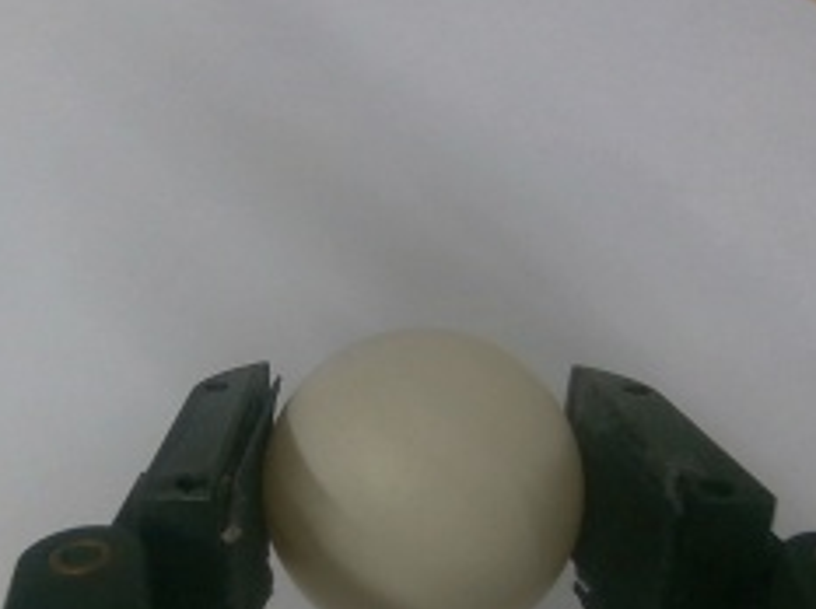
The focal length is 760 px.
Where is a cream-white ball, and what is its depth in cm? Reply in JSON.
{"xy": [425, 491], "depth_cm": 7.7}
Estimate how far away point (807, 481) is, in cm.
18.5
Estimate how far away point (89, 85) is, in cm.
20.1
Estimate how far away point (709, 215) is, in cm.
19.9
